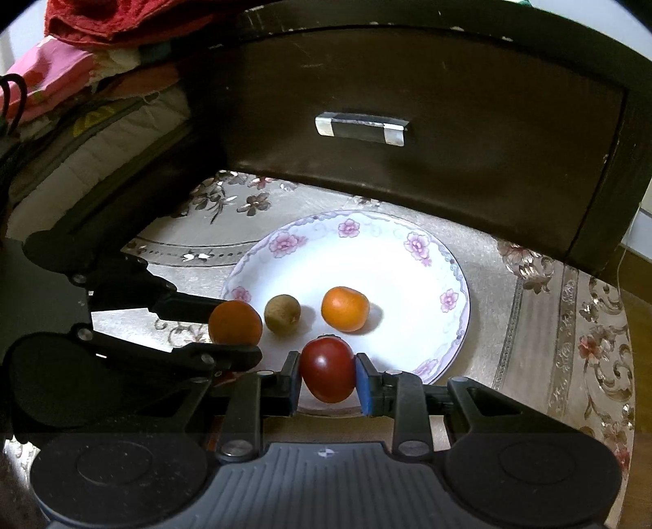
Estimate depth: the point at (303, 434).
A. 17.8cm B. 31.5cm
Answer: A
Tell me if the point at (485, 322) is nearer to the camera than 14cm.
A. No B. Yes
Answer: A
Is the gap between the camera and the point at (406, 176) smaller than 60cm?
A. No B. Yes
Answer: B
Determine the distance from the point at (303, 434) to the point at (110, 143).
A. 25.6cm B. 60.9cm C. 16.6cm D. 39.5cm
Answer: D
Which is further into the scene, the point at (110, 143) or the point at (497, 383)?
A. the point at (497, 383) B. the point at (110, 143)
Answer: B
farther from camera: the point at (235, 138) than the point at (215, 482)?
A. No B. Yes
Answer: B
